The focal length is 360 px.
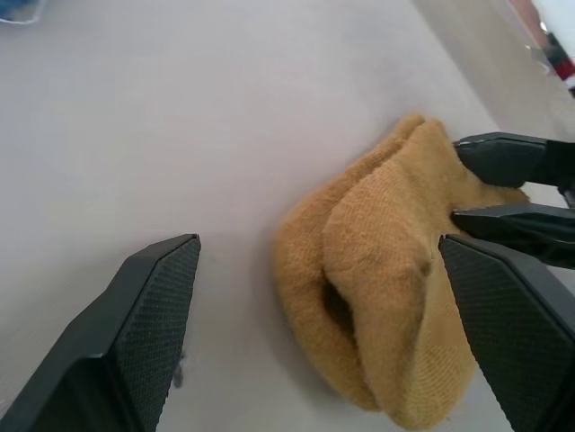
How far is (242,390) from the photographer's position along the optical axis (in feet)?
0.314

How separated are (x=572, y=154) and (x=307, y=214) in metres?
0.156

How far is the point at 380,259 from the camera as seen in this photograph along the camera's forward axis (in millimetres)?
106

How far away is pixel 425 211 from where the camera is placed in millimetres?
150

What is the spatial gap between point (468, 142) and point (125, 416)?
0.199 m

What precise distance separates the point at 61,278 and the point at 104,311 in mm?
31

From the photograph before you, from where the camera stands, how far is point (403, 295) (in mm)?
101

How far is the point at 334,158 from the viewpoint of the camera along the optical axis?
0.154 m

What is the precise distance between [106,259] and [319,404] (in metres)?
0.072

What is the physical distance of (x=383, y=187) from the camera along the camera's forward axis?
0.442 ft

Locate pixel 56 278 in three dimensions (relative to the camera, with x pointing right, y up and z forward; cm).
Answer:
(-5.5, -1.4, 8.3)

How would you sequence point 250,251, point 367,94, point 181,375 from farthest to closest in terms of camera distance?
1. point 367,94
2. point 250,251
3. point 181,375

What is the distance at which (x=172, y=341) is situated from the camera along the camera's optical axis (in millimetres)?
79

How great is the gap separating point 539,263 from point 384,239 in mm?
43

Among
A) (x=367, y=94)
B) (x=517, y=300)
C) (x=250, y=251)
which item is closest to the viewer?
(x=517, y=300)

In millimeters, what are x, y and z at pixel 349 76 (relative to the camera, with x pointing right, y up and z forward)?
(33, 77, 191)

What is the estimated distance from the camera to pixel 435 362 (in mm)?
105

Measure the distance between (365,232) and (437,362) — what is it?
0.145 ft

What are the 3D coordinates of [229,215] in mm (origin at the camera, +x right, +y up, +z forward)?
(-18, 1, 114)

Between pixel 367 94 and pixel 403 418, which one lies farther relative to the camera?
pixel 367 94

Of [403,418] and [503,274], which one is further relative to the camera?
[403,418]

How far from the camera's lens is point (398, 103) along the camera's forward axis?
8.20 inches

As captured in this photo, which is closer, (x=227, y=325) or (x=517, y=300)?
(x=517, y=300)
